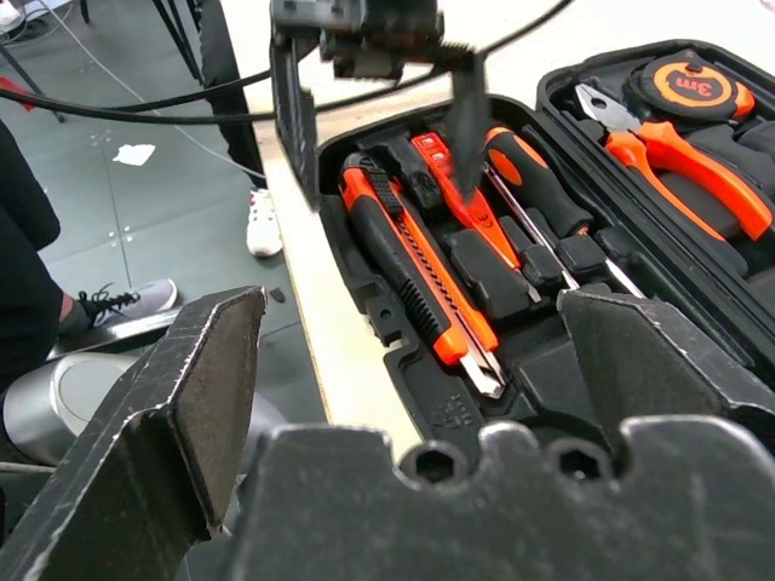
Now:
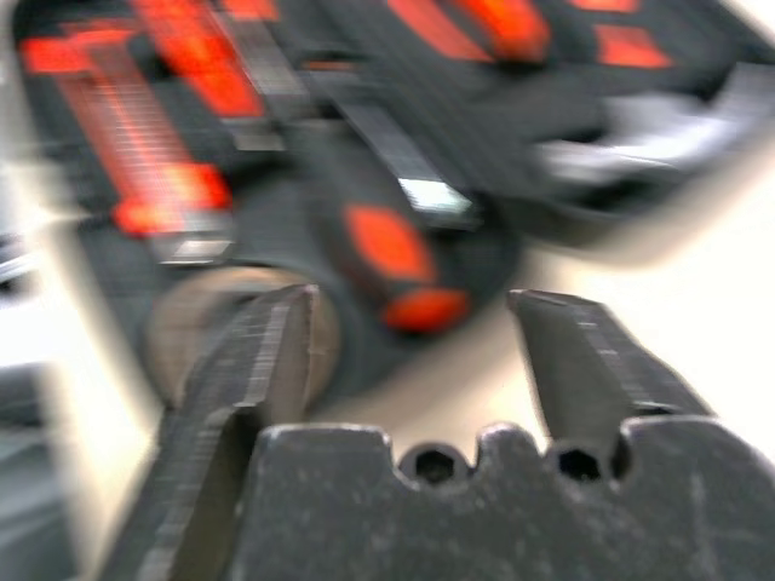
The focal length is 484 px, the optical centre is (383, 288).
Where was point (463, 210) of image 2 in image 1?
hidden
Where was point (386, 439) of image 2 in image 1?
on the gripper
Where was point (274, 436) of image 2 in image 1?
on the gripper
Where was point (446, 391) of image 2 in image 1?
hidden
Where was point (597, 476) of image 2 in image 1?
on the gripper
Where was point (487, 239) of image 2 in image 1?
hidden
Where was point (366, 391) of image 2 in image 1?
hidden
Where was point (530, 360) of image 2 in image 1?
on the gripper
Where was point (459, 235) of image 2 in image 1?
hidden
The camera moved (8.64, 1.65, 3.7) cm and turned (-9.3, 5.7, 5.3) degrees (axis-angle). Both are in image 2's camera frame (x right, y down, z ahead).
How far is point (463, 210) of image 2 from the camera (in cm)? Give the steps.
Match in image 1: hidden, so can't triangulate
Depth ≈ 17.3 cm
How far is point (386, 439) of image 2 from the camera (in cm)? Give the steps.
Match in image 1: it moves with the camera, so can't triangulate
Depth ≈ 5.7 cm
